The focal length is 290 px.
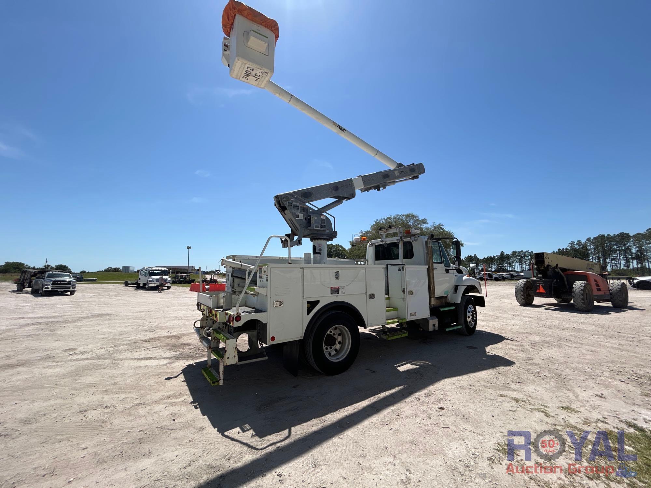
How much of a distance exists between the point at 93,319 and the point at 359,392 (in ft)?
39.8

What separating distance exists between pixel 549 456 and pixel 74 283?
31.1 meters

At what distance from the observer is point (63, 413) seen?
13.5ft

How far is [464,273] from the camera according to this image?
9.15 meters

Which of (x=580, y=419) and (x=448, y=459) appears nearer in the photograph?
(x=448, y=459)

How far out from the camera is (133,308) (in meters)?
15.5

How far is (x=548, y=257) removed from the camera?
14.8 m

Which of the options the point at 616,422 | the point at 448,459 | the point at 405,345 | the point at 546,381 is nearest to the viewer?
the point at 448,459

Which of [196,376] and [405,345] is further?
[405,345]

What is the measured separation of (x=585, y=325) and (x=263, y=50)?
12726mm

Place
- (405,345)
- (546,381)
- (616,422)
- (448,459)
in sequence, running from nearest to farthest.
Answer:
(448,459)
(616,422)
(546,381)
(405,345)

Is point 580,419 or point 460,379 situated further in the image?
point 460,379

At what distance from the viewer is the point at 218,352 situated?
4.65 meters

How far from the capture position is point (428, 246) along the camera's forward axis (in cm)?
764

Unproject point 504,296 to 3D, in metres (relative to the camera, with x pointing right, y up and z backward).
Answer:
(12.68, -3.72, -20.67)

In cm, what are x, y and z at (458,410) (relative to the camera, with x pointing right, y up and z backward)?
(190, -237, -417)

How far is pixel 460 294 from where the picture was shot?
8.38 metres

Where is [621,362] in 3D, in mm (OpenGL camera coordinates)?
(6270, -2503, -6180)

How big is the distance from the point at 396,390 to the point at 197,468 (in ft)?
10.4

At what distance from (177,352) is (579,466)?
752 centimetres

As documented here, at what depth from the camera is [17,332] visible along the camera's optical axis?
9.27 meters

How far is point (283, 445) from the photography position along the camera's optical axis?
3.36 m

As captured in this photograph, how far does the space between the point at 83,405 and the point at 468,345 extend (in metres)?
8.15
